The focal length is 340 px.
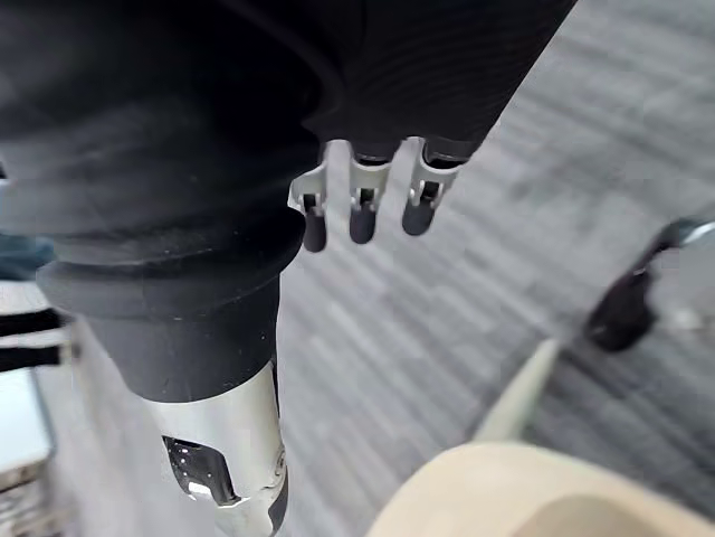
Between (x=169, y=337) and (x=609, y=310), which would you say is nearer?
(x=169, y=337)

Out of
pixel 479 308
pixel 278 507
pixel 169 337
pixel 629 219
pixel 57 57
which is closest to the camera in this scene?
pixel 57 57

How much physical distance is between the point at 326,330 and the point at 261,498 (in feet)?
2.876

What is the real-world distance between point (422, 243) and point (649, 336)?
401 mm

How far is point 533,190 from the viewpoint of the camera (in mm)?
583

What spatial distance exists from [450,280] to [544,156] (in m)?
0.270

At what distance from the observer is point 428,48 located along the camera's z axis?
0.174 feet

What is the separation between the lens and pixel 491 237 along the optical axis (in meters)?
0.634

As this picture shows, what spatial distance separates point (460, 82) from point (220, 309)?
6.2 cm

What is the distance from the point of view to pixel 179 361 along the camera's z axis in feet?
0.211

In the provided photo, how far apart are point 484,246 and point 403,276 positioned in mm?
188

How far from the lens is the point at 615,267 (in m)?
0.522

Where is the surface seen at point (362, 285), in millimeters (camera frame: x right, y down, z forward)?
(36, 10, 846)

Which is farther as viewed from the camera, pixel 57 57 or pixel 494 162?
pixel 494 162

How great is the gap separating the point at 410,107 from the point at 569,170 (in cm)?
61.0

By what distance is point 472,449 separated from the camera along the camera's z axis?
275 millimetres

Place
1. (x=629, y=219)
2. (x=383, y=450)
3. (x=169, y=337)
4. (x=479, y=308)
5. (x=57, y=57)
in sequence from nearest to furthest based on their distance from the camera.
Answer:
(x=57, y=57) → (x=169, y=337) → (x=629, y=219) → (x=479, y=308) → (x=383, y=450)

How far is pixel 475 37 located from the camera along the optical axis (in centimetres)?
5.3

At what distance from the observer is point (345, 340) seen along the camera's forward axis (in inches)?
35.58

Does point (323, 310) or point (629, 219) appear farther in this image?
point (323, 310)

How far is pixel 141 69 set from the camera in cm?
3.8

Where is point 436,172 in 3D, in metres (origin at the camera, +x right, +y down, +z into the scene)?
(0.036, -0.045, 0.139)

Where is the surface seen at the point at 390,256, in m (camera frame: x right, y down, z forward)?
(0.098, -0.058, 0.781)
